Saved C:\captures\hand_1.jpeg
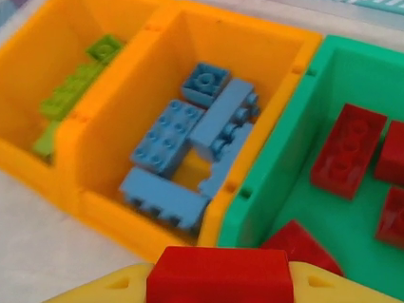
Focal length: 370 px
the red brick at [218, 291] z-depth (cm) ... 6.7
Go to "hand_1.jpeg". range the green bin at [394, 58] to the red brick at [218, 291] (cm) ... 20.8
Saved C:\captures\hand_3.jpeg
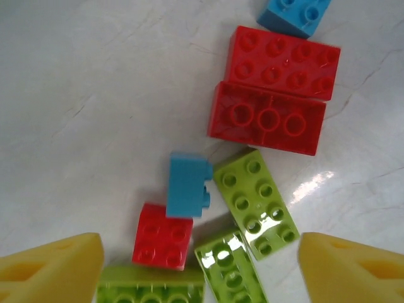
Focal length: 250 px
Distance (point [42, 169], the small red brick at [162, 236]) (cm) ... 8.6
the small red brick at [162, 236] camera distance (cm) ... 14.5
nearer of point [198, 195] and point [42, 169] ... point [198, 195]
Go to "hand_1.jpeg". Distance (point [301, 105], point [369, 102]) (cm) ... 7.1
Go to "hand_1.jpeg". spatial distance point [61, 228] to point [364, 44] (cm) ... 26.3
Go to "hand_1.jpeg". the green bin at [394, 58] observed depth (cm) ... 22.1
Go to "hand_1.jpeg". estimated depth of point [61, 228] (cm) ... 30.6
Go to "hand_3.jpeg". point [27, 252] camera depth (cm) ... 7.3
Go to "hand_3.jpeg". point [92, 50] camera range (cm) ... 14.9
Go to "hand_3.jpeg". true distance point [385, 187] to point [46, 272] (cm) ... 20.9
